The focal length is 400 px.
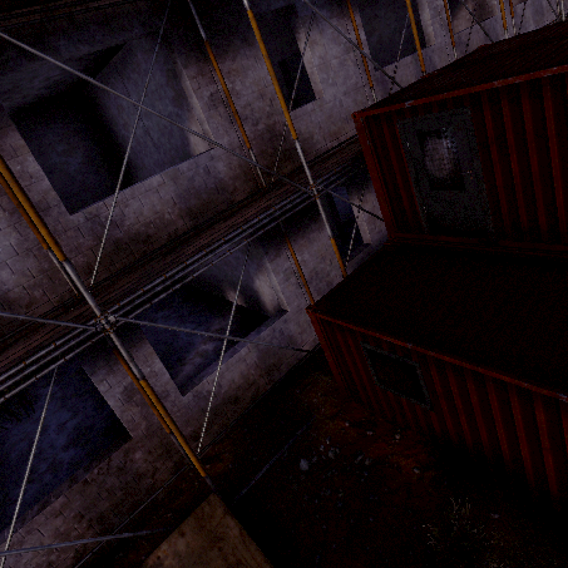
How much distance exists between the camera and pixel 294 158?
8.77 meters

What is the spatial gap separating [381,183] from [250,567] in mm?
6254

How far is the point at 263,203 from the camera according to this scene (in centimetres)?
726

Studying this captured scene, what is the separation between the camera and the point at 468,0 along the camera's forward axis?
13477mm

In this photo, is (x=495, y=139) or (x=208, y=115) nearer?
(x=495, y=139)

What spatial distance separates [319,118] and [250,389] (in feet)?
20.8

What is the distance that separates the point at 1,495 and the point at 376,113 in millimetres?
11200

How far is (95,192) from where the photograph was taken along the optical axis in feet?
45.2

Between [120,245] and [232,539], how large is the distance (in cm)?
474

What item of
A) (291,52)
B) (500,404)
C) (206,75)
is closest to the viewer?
(500,404)

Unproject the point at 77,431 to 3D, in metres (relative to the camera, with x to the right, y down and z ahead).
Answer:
(-5.09, 3.58, 10.42)

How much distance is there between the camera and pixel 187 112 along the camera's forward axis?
855 cm

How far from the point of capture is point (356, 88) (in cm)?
954

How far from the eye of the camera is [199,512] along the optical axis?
246 inches

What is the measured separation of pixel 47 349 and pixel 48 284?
183 cm

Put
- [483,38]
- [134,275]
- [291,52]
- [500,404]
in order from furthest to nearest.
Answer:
[483,38] > [291,52] > [134,275] > [500,404]

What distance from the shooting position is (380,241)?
10.9 meters

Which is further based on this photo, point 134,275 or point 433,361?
point 134,275

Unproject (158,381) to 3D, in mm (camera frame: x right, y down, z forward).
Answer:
(-2349, 1789, 7816)

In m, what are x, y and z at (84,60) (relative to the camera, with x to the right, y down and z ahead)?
(-4.62, -5.20, 8.91)

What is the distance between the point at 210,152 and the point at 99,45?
246 cm

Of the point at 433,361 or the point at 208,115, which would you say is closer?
the point at 433,361

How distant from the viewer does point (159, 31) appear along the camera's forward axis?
21.3 ft
